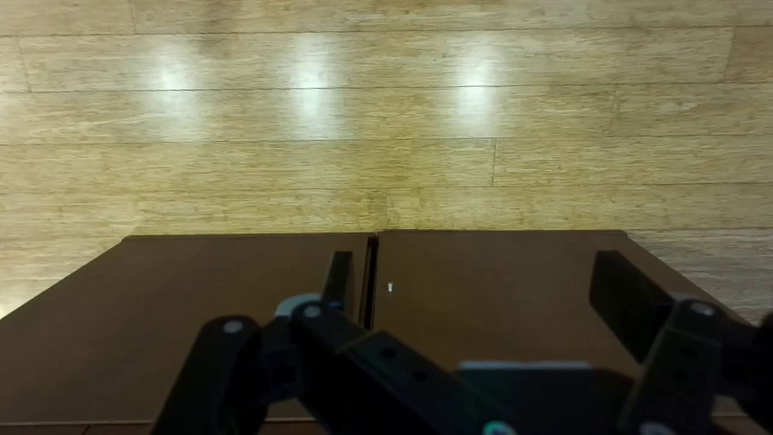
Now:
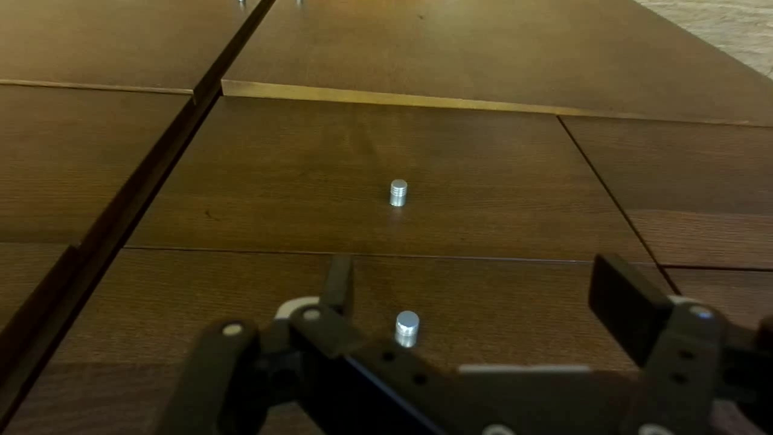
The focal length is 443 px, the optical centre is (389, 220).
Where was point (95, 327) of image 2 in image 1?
out of view
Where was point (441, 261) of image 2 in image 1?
out of view
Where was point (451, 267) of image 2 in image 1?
out of view
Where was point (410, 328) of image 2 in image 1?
out of view
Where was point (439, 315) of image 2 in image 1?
out of view
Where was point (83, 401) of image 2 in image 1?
out of view
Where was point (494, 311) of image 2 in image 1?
out of view
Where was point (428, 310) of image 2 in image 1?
out of view
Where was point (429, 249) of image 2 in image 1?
out of view
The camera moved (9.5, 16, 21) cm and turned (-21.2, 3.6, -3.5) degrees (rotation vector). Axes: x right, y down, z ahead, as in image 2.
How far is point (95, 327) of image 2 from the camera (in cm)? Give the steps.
Same point in image 1: out of view, so can't triangulate
Depth ≈ 23.5 cm
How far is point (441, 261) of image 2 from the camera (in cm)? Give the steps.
Same point in image 1: out of view, so can't triangulate
Depth ≈ 29.0 cm
